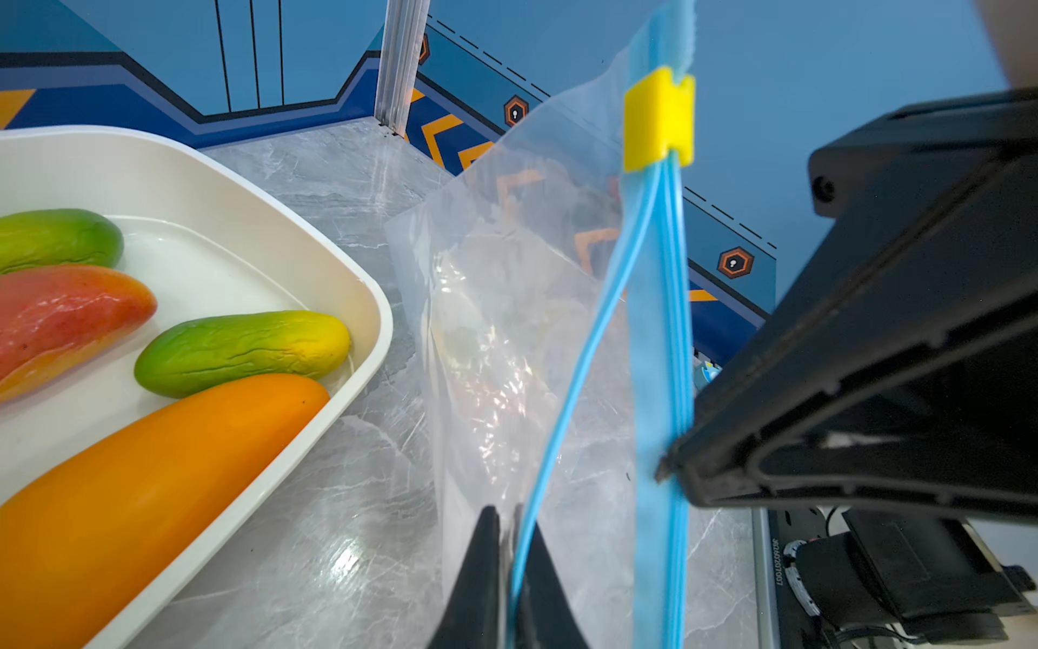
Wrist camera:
Based on this photo, what's the distance between the long orange mango at (139, 478) and the yellow slider at (658, 117)? (Unit: cm) Digits only.
25.0
Is the yellow slider at (658, 117)'s width bigger than 3 cm?
No
The long orange mango at (139, 478) or the yellow slider at (658, 117): which one is nearer the camera?
yellow slider
